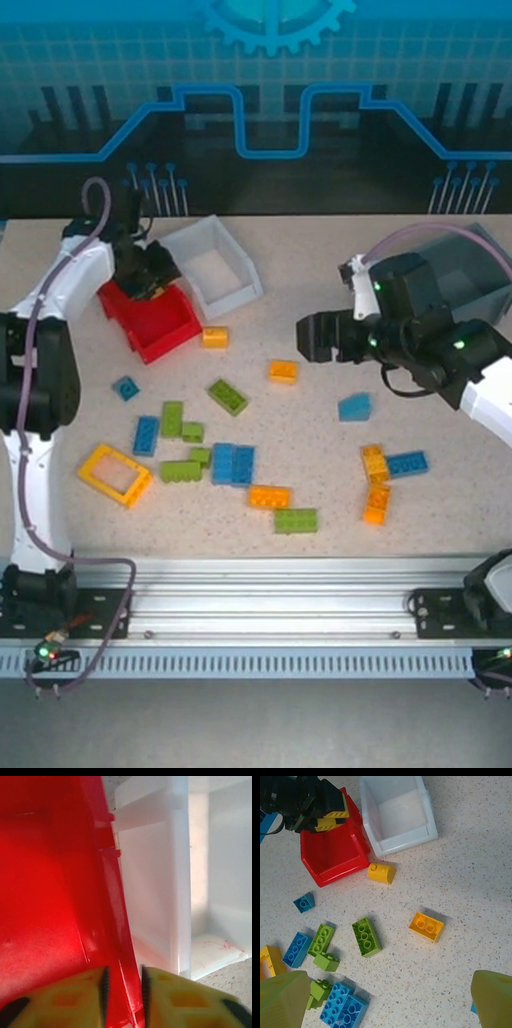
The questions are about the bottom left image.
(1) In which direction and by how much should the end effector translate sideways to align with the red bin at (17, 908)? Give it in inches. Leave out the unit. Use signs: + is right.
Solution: -2.7
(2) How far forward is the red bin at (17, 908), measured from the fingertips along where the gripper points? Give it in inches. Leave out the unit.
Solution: 1.8
